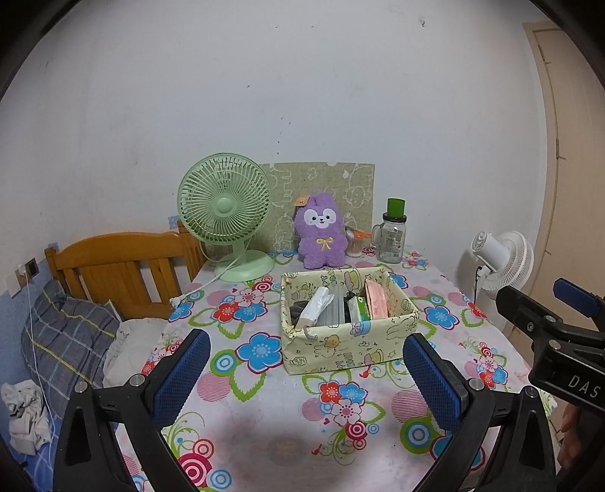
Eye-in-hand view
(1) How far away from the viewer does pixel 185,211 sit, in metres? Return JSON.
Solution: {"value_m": 0.470}
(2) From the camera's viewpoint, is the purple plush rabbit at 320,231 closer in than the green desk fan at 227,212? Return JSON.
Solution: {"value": false}
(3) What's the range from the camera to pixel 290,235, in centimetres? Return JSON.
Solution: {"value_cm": 75.4}
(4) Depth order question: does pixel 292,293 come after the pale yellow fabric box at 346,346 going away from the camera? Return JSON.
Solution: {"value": true}
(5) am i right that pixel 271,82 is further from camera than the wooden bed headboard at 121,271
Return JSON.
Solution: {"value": false}
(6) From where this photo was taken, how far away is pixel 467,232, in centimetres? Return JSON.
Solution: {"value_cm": 80.2}
